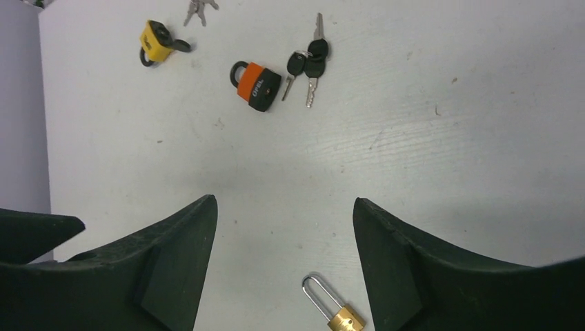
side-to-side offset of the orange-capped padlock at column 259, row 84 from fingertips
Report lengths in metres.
0.031 metres to the left, approximately.

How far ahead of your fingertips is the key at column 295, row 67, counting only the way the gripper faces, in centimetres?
Around 21.0 centimetres forward.

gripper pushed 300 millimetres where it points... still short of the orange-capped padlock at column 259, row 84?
nope

